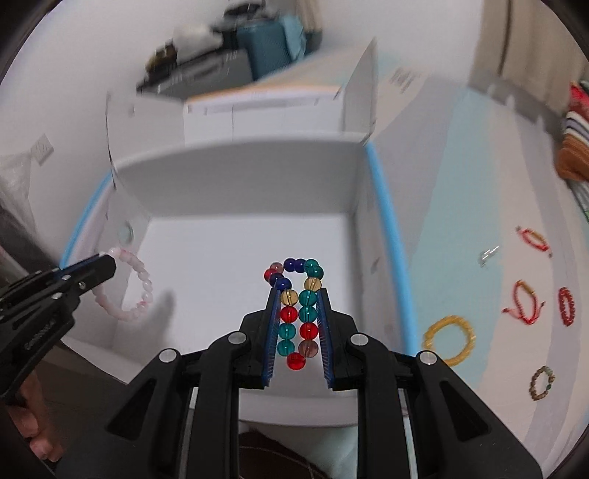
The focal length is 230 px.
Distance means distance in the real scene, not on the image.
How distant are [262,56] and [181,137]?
648 mm

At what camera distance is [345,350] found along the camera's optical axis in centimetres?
7.2

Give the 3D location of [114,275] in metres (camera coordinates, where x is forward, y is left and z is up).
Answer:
(0.231, 0.256, -0.050)

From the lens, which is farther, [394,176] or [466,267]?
[394,176]

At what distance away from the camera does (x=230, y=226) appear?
11.90 inches

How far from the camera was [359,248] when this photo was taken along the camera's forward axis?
0.835 ft

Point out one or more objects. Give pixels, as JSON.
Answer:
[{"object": "red bead bracelet", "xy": [567, 306]}, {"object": "multicoloured bead bracelet", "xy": [299, 313]}, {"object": "yellow bracelet", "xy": [448, 345]}]

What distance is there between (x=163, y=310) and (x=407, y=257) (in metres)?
0.32

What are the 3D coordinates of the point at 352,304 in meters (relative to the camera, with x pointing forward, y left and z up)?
(0.234, -0.056, -0.070)

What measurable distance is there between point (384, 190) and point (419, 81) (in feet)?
2.79

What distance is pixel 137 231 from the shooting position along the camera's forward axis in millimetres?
284

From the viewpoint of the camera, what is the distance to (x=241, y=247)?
0.929ft

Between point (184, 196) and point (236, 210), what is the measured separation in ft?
0.25

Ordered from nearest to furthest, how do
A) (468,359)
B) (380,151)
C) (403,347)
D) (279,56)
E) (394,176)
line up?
1. (403,347)
2. (468,359)
3. (394,176)
4. (380,151)
5. (279,56)

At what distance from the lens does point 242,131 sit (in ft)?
1.32

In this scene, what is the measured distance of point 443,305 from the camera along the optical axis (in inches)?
8.72

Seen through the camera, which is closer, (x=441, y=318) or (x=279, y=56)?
(x=441, y=318)

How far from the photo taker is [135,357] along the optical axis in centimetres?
20.4
